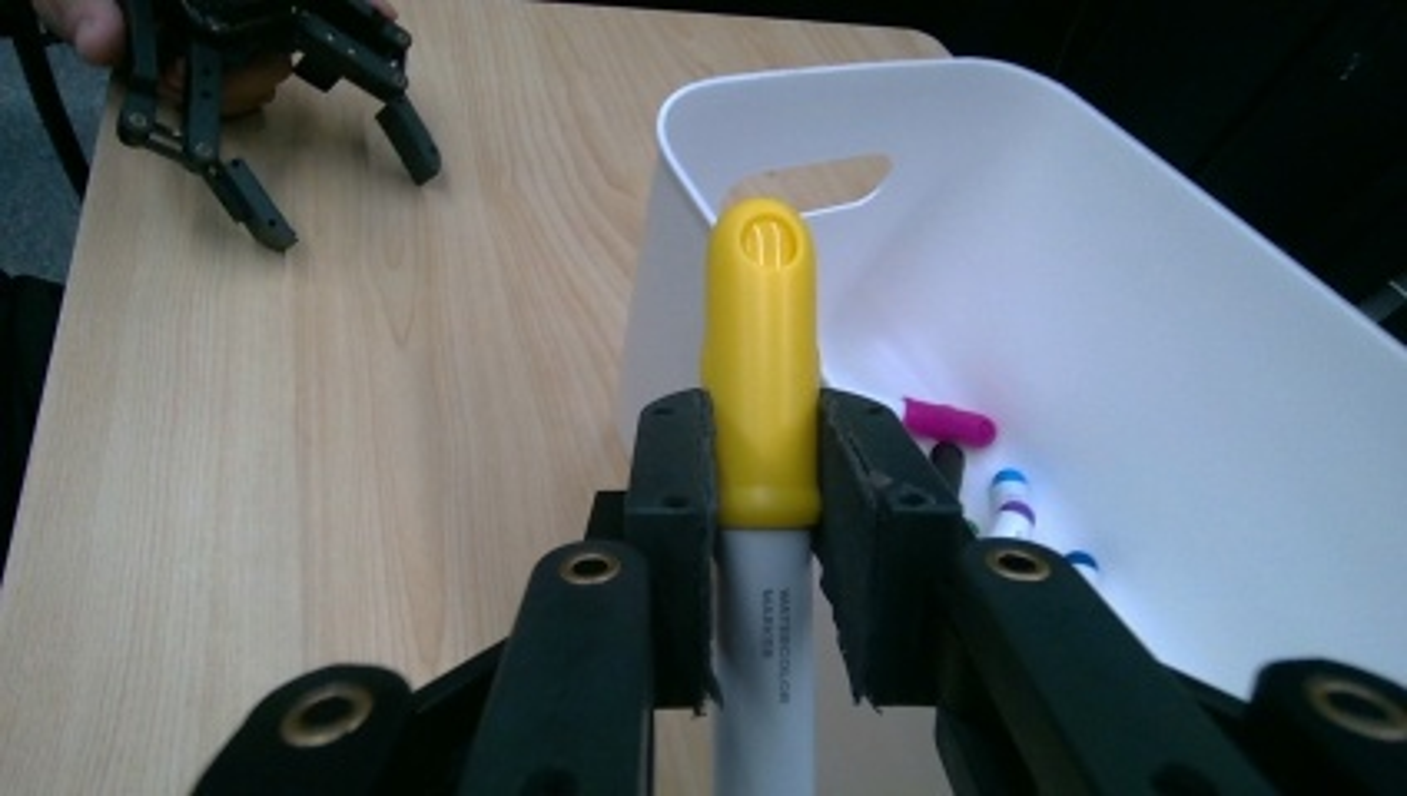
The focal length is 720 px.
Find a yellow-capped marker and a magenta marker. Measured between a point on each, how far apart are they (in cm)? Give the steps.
Yellow-capped marker: pixel (758, 293), depth ≈ 11.4 cm
Magenta marker: pixel (934, 422), depth ≈ 32.9 cm
Gap in the image plane ≈ 10.1 cm
Depth gap = 32.9 − 11.4 = 21.5 cm
Distance = √(gap in the image plane² + depth gap²) = √(10.1² + 21.5²) = 23.8 cm
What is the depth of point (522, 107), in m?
0.441
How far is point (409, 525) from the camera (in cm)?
26.6
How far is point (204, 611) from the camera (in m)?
0.233
